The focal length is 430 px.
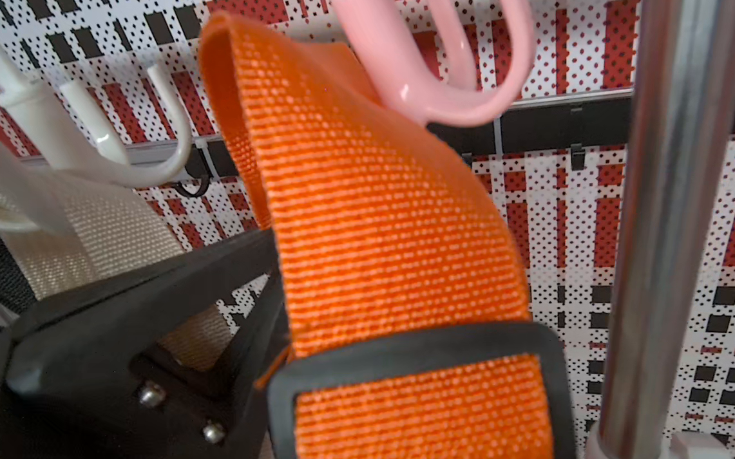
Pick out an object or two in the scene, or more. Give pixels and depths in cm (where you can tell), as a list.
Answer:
- pink hook [419, 65]
- black buckle [419, 421]: 6.3 cm

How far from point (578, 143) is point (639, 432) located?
0.760 feet

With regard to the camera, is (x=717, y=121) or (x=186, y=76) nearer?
(x=717, y=121)

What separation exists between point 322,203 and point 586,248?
0.382 metres

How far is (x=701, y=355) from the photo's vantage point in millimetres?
391

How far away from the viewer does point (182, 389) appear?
13.3cm

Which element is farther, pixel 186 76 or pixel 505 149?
pixel 186 76

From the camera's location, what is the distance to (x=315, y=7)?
36.5 centimetres

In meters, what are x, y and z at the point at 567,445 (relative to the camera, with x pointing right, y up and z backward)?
(0.032, -0.032, -0.062)

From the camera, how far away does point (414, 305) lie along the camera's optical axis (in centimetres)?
6.7

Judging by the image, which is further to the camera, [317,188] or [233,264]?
[233,264]

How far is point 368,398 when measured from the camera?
0.064 meters

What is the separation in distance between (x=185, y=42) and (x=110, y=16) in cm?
6.7

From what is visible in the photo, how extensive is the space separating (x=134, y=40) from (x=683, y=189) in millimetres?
460

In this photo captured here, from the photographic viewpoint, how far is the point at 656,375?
0.343ft

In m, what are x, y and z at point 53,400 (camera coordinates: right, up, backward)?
(-0.070, -0.037, -0.109)

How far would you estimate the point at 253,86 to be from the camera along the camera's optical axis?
7.1cm

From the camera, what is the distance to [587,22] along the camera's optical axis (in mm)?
302
